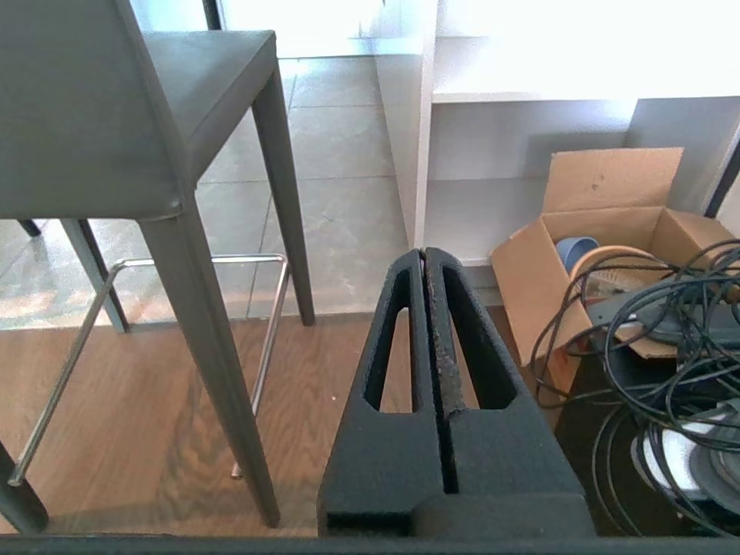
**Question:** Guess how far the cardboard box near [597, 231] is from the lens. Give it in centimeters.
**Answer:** 95.7 cm

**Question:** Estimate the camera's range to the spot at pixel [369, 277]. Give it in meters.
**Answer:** 1.154 m

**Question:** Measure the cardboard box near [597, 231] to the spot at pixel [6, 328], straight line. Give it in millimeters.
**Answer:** 1234 mm

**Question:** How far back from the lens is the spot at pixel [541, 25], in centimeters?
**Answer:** 101.9 cm

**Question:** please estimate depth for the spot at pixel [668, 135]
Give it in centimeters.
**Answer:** 103.2 cm

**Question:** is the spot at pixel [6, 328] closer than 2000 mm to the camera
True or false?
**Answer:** true

